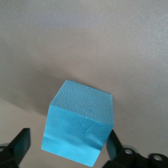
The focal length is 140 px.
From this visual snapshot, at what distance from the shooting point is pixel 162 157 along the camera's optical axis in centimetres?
9.8

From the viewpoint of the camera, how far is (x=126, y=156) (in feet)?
0.331

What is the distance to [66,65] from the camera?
0.160m

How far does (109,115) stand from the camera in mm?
128

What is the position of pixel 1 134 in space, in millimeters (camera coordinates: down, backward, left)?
(87, -224, 142)

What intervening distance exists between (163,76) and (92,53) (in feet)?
0.267

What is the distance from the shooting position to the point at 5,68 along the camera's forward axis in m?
0.172

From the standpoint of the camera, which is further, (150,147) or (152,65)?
(150,147)

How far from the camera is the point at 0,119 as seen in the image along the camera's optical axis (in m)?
0.210

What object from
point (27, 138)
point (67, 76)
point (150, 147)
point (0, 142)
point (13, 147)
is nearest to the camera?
point (13, 147)

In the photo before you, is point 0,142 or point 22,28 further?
point 0,142

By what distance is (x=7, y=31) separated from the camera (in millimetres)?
153

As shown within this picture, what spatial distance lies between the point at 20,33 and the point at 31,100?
89 millimetres

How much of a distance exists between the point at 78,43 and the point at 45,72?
0.181 feet

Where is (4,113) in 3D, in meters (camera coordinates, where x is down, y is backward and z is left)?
(0.046, -0.203, 0.124)

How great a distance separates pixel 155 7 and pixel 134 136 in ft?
0.507

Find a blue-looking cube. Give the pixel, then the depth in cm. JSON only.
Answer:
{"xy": [79, 122], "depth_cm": 11.9}

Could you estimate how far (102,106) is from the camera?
137 millimetres
